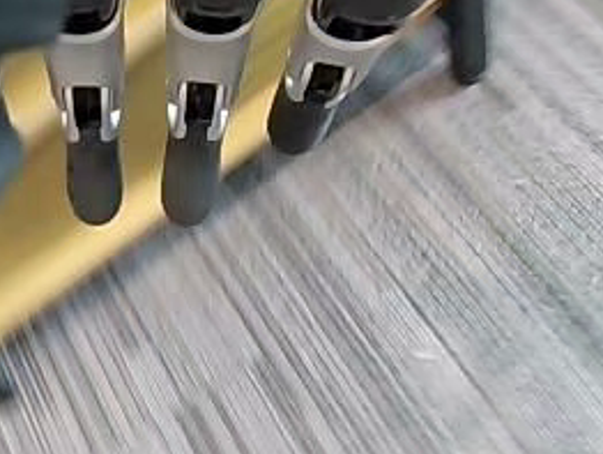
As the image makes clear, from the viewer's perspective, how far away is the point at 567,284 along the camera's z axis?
1.895ft

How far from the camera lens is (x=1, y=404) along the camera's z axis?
0.65 meters

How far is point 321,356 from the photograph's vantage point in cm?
59.7

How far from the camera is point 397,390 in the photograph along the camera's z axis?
579 millimetres

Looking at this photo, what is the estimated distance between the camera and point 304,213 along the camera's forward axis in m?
0.64

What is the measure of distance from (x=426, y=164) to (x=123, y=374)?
0.33m

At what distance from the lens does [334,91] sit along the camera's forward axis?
16.5 cm

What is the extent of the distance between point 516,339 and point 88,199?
470 mm

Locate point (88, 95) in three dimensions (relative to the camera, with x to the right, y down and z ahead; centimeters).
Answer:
(-4.3, -2.7, 13.6)

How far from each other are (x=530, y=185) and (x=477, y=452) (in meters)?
0.21

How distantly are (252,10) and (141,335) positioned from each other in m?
0.55

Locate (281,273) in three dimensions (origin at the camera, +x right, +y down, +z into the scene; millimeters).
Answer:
(-19, 41, 624)

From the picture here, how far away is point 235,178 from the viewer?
0.66m

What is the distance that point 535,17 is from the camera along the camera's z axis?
0.64 m

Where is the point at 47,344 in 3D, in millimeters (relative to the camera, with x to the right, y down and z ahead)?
(-250, 117, 655)

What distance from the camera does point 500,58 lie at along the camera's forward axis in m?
0.64

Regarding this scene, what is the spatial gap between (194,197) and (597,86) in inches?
20.09

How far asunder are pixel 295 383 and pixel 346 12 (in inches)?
19.90
